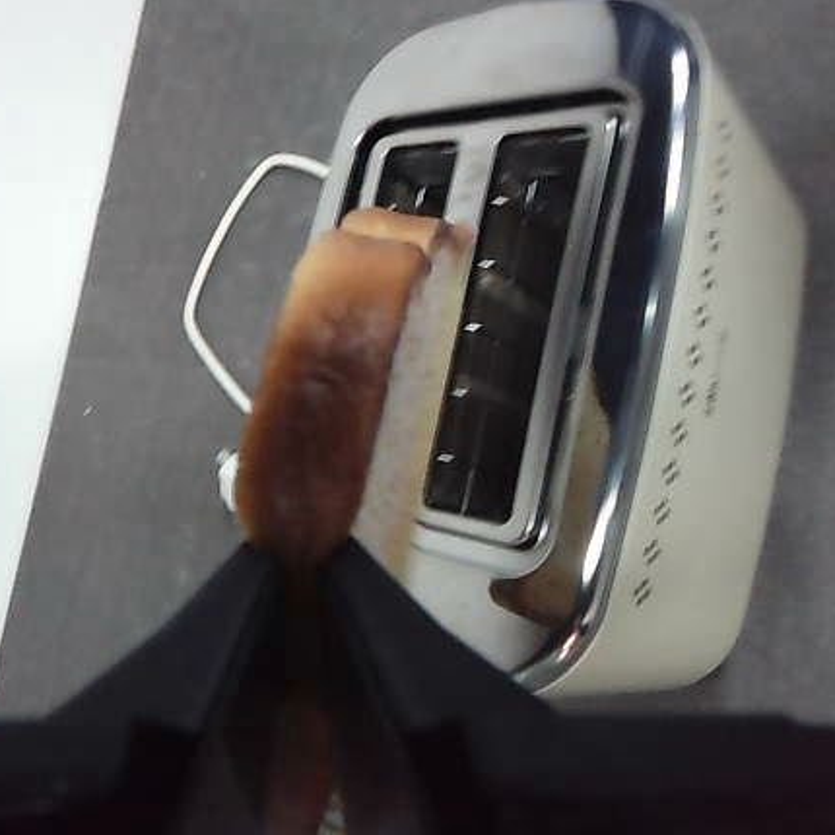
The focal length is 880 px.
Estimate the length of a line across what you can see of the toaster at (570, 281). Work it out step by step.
Real size ≈ 27.8 cm
Edges: (503, 9), (670, 686)
Size in pixels = √((670 − 503)² + (686 − 9)²) = 697 px
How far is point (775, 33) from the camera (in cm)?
45.3
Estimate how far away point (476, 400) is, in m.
0.32
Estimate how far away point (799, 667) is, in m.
0.38
